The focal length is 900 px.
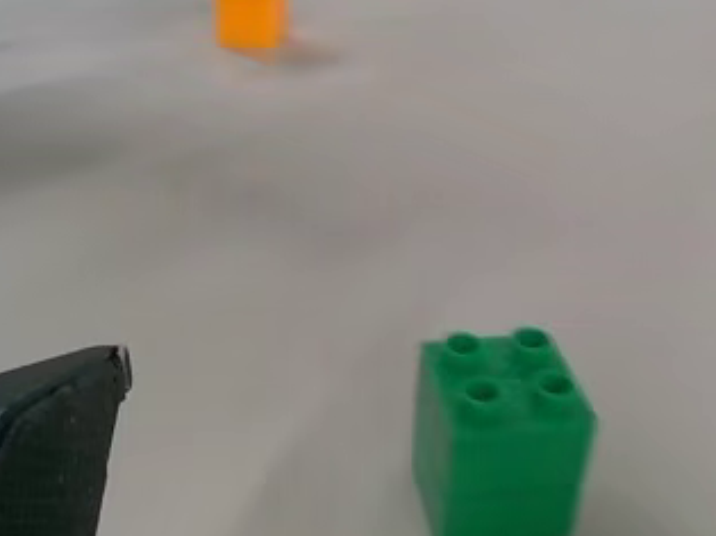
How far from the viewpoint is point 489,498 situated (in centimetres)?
19.2

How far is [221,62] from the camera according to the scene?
0.476 metres

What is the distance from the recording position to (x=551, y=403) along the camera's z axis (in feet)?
0.611

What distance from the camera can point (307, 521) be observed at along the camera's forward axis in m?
0.216

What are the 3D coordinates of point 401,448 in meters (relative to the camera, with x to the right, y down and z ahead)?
(0.011, 0.048, 0.236)

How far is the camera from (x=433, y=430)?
19.9cm

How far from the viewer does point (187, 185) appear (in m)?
0.358

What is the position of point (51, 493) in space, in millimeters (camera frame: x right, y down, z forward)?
(-27, 20, 80)

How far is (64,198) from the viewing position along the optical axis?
0.346 m

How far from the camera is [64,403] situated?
0.279 feet

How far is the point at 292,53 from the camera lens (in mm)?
490

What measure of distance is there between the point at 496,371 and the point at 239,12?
1.084 feet

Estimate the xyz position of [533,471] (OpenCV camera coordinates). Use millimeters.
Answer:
(38, 44, 190)
